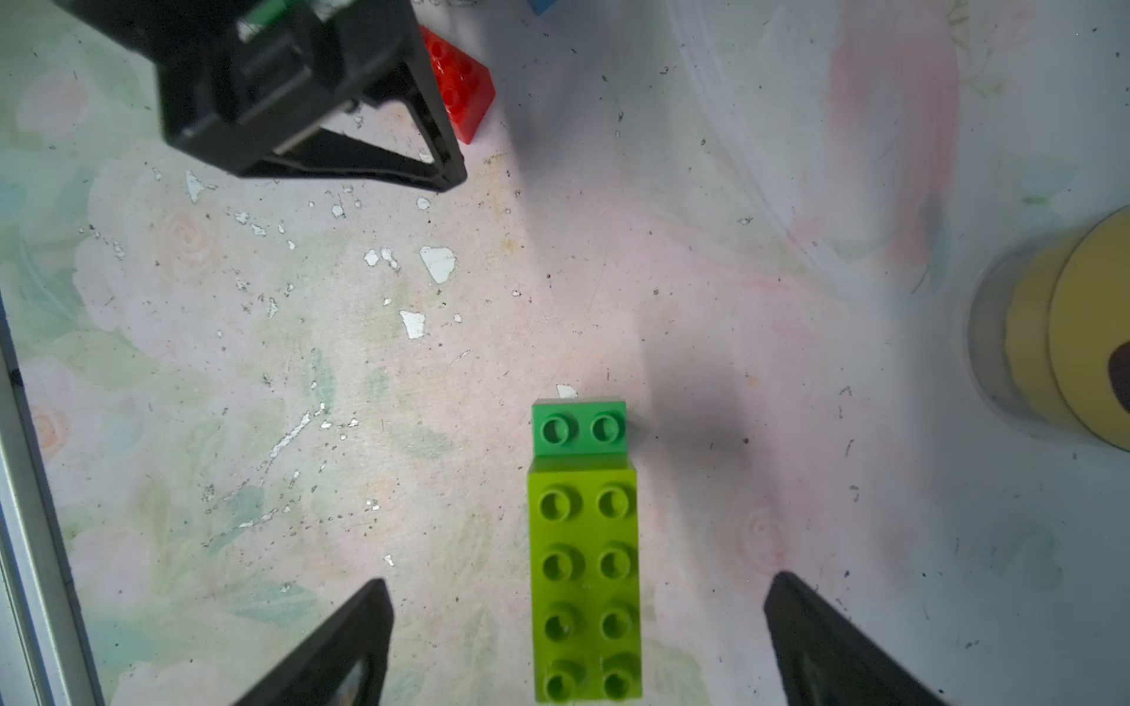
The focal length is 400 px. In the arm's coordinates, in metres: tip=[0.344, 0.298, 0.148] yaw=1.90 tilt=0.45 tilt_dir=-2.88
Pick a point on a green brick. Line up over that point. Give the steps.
Green brick: at (574, 428)
Going straight down, the gripper lands at: (571, 560)
Error right in the picture ≈ 0.002 m
Error up in the picture ≈ 0.032 m
Picture right, in the arm's axes = (cos(yaw), sin(yaw)) = (cos(1.90), sin(1.90)) = (-0.323, 0.946)
Picture up, in the arm's axes = (-sin(yaw), cos(yaw)) = (-0.946, -0.323)
Move = error right × picture right + error up × picture up = 0.002 × (-0.323, 0.946) + 0.032 × (-0.946, -0.323) = (-0.031, -0.008) m
Goal = tip + move = (0.344, 0.298) + (-0.031, -0.008) = (0.313, 0.290) m
Length of the move = √((-0.031)² + (-0.008)²) = 0.032 m
Lined up before moving (within 0.02 m)? 0.032 ≥ 0.02, so no
